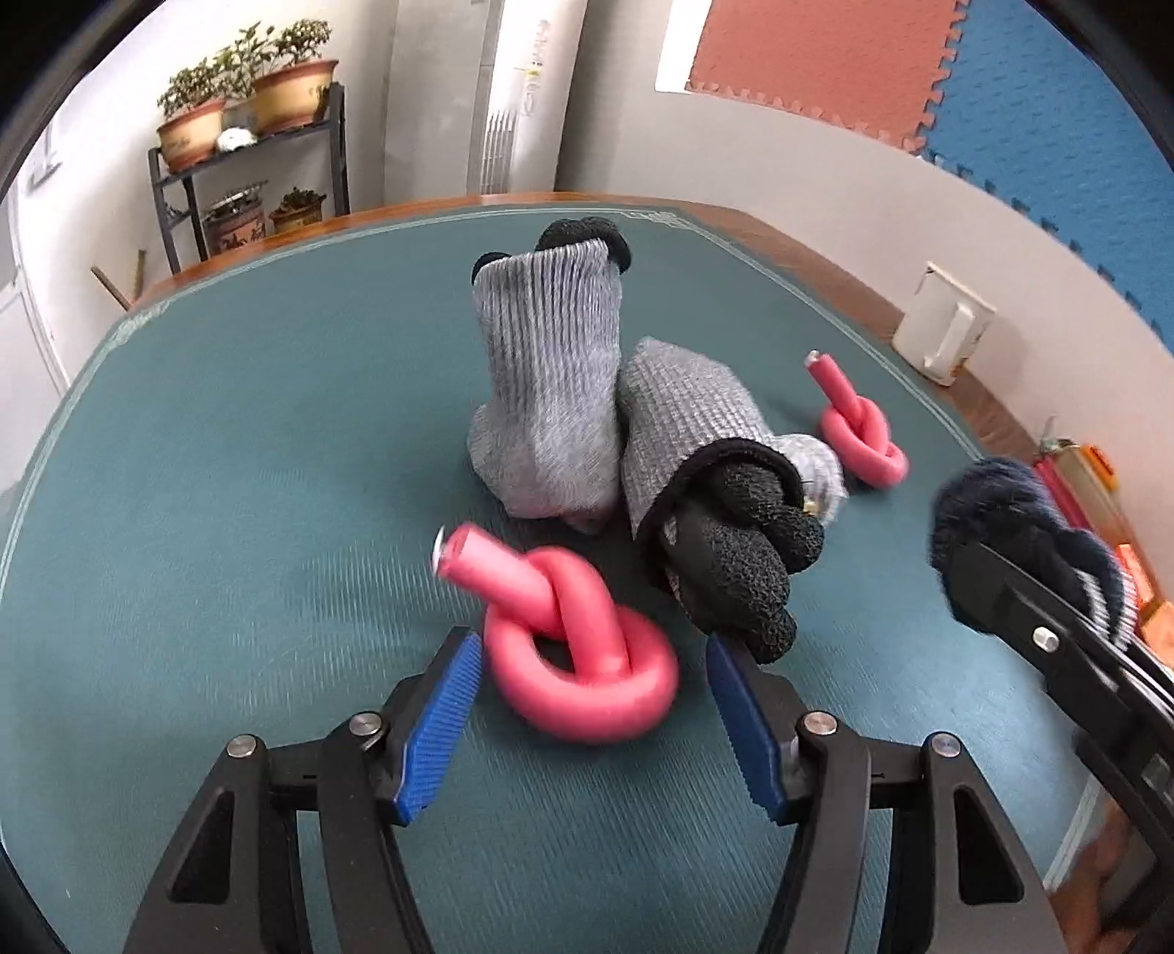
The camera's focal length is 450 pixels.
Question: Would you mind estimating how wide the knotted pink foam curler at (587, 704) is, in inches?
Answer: approximately 1.6 in

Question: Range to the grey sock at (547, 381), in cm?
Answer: approximately 12.8 cm

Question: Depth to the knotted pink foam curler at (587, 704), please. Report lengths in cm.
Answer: approximately 10.4 cm

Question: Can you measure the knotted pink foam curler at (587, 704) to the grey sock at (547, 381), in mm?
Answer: approximately 90 mm

